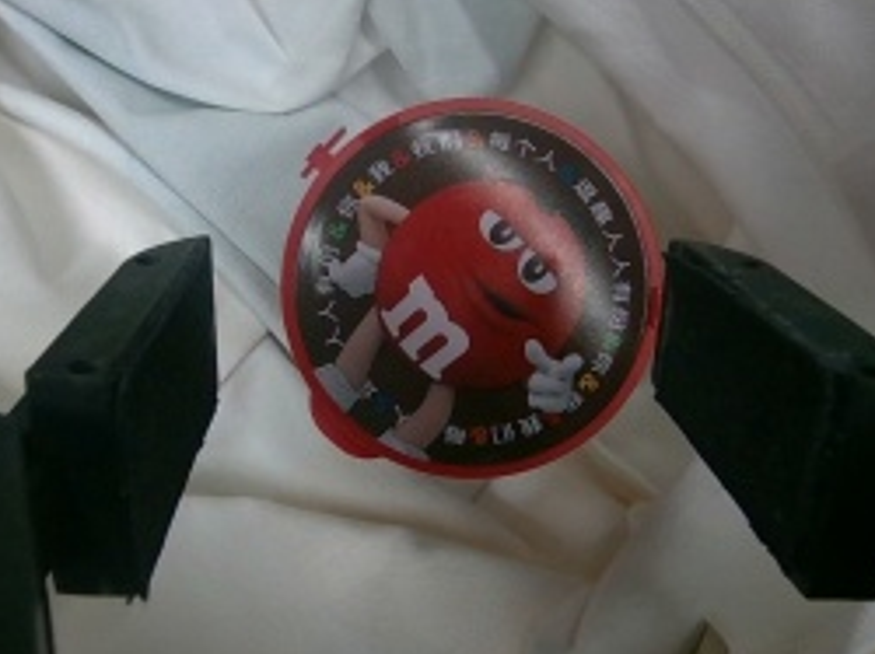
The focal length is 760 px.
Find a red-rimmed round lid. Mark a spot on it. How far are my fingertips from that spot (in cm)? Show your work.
Where the fingertips would meet: pixel (432, 299), depth ≈ 11.2 cm
Red-rimmed round lid: pixel (474, 267), depth ≈ 12.4 cm
Ahead = object depth - fingertip depth = 12.4 - 11.2 = 1.2 cm
Right of the fingertips ≈ 0.8 cm
Down from the fingertips ≈ -0.4 cm
Straight-line distance = sqrt(ahead^2 + right^2 + down^2) = sqrt(1.2^2 + 0.8^2 + (-0.4)^2) = 1.5 cm
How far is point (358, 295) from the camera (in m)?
0.126
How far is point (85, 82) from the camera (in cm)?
18.3
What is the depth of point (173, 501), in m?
0.084
